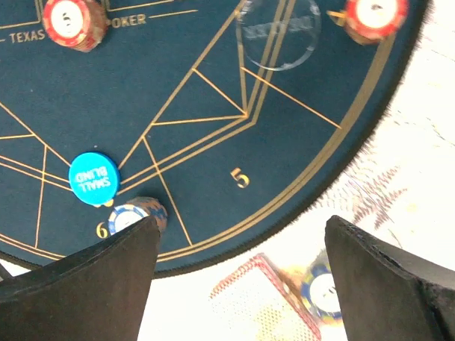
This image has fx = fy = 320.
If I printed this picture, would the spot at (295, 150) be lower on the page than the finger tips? No.
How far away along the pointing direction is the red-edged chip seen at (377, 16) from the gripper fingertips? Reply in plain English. About 155 millimetres along the axis.
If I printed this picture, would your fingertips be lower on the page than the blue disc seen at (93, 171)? Yes.
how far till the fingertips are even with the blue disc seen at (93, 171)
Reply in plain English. 117 millimetres from the fingertips.
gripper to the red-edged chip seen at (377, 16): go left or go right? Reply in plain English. Easy: right.
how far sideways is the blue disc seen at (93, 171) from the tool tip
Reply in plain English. About 137 millimetres left.
